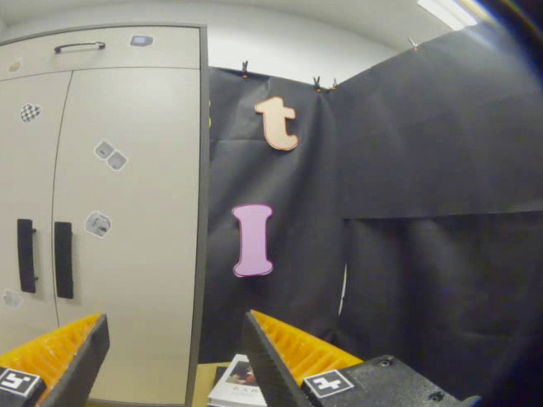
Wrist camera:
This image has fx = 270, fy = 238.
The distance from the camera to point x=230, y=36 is 1179 millimetres.
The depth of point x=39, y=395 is 38 millimetres.
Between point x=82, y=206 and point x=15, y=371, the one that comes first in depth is point x=15, y=371.
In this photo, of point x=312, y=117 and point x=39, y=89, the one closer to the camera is point x=39, y=89.
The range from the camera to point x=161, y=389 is 395 millimetres.
